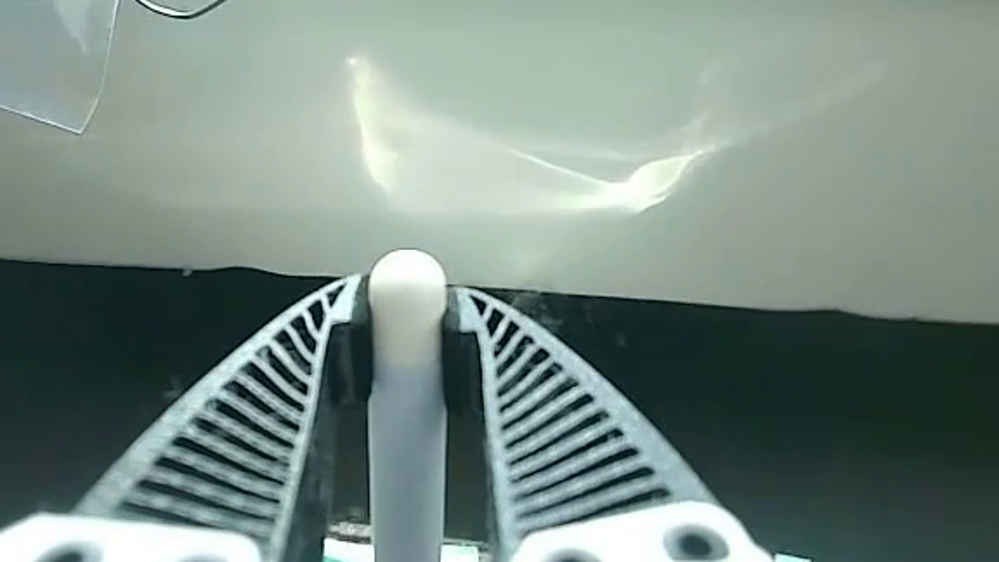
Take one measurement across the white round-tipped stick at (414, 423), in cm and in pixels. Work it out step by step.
True size ~ 1.4 cm
Endpoints: (368, 423), (444, 423)
Size in pixels = 444 - 368 = 76 px
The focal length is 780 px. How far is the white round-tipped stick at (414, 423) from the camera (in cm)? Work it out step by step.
Distance = focal length * true size / size in pixels = 780 * 1.4 / 76 = 14.4 cm
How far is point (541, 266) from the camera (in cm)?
48.5
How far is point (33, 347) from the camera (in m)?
0.59
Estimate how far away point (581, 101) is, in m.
0.42
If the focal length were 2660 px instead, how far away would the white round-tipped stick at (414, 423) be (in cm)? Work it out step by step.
Distance = focal length * true size / size in pixels = 2660 * 1.4 / 76 = 49.0 cm
